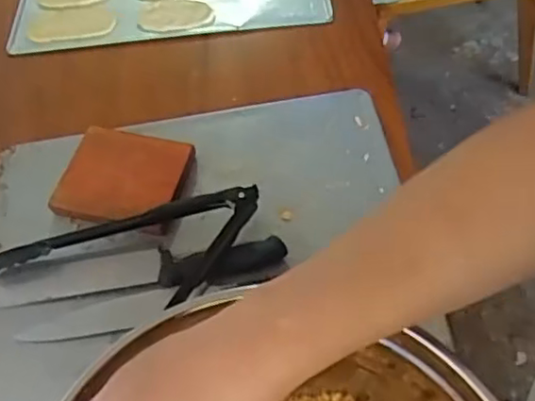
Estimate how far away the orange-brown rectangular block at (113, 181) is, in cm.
69.5
